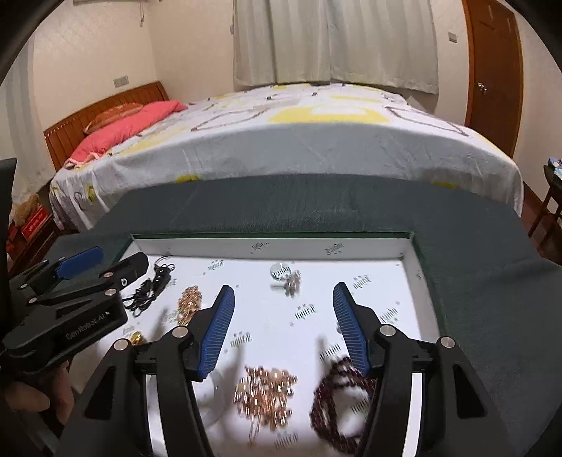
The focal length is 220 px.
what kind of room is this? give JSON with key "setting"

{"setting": "bedroom"}

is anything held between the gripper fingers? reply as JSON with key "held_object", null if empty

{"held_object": null}

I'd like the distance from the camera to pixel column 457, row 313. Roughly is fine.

0.14 metres.

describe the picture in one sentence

An open black and blue gripper is over a white tray of ornate brooch-like pieces on a dark grey surface, with a bed, curtains and a wooden door behind.

